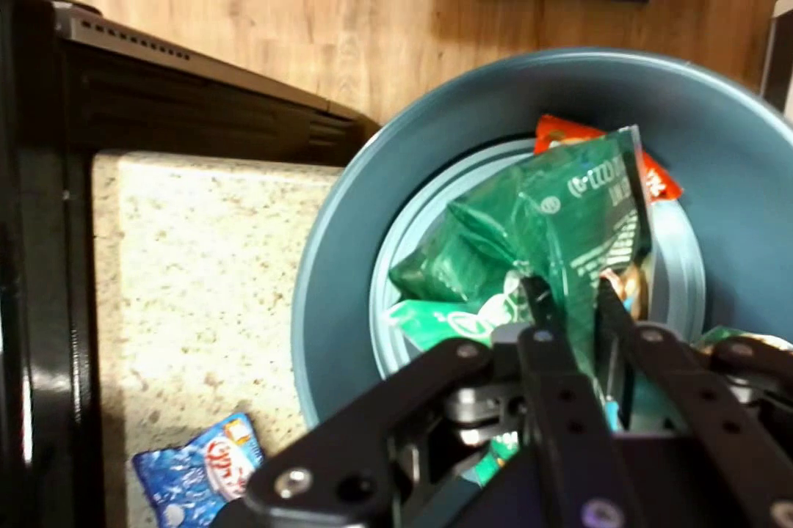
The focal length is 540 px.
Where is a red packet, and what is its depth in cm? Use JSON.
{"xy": [556, 130], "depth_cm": 29.0}
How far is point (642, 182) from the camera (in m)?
0.166
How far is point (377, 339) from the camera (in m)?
0.346
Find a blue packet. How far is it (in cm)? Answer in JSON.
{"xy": [194, 475], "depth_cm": 41.7}
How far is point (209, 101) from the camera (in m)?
0.552
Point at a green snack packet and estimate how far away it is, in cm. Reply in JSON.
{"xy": [549, 222], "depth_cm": 15.1}
